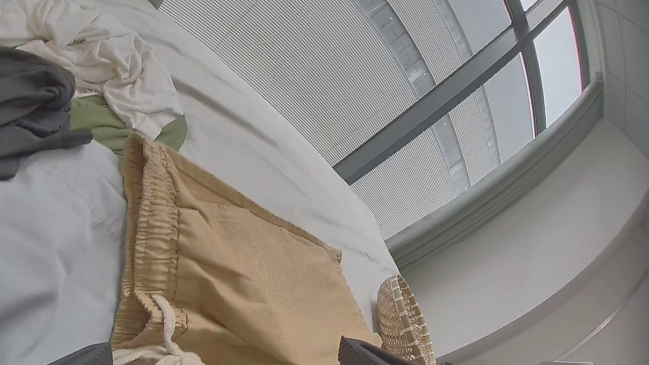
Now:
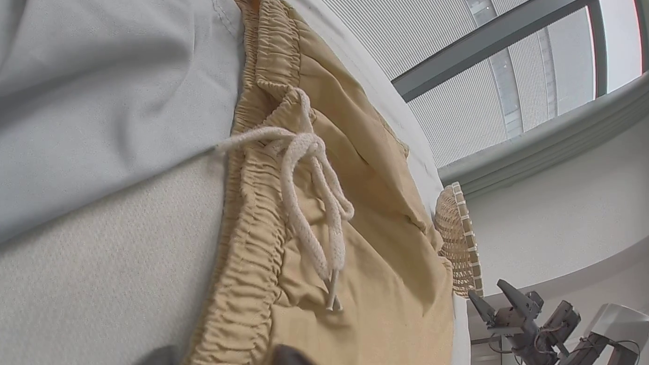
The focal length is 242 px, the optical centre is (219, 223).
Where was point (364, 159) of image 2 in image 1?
[248, 343]
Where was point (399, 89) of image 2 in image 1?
[345, 172]
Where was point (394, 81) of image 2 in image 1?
[339, 164]
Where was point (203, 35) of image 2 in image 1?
[79, 252]
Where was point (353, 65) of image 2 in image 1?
[284, 177]
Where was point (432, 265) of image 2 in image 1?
out of view
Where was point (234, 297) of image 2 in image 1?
out of view
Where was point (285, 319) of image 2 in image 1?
out of view
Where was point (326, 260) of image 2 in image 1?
out of view
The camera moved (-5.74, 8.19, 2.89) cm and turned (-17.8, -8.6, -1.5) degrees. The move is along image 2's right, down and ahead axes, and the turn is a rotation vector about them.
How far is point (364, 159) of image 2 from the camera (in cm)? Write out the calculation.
Same point in image 1: (248, 343)
Lens distortion: too large to triangulate
Depth ≈ 15.7 cm
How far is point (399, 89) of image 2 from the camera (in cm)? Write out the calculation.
Same point in image 1: (345, 172)
Lens distortion: too large to triangulate
Depth ≈ 105.2 cm
